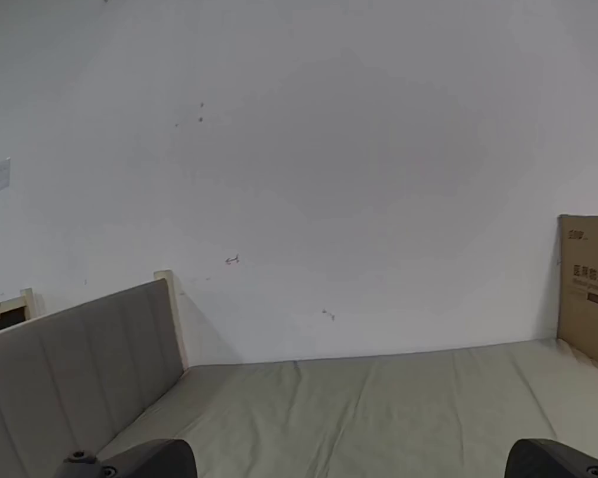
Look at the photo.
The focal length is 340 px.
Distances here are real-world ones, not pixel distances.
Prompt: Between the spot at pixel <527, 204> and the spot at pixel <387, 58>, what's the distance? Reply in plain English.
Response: roughly 749 millimetres

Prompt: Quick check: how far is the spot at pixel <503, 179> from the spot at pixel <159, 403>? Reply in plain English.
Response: About 1390 millimetres, straight-line.

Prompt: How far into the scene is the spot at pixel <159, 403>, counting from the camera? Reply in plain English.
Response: Maybe 904 millimetres.

